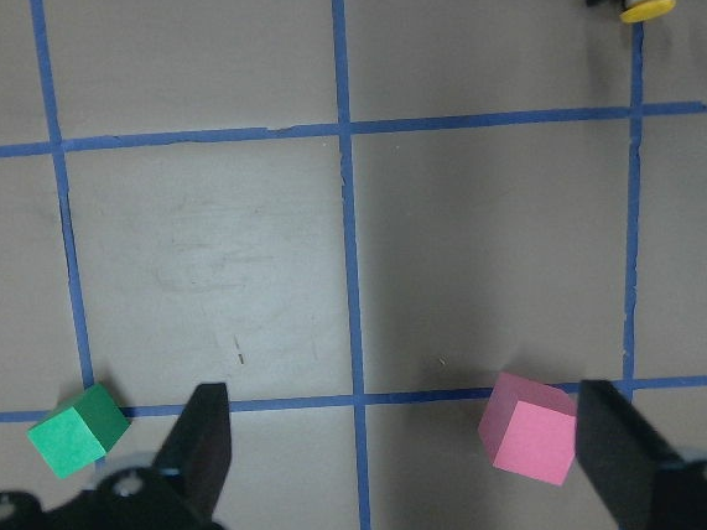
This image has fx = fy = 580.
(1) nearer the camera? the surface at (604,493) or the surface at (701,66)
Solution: surface at (604,493)
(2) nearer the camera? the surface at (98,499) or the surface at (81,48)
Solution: surface at (98,499)
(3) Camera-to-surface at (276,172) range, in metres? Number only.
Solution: 0.477
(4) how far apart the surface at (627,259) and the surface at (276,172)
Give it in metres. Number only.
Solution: 0.304
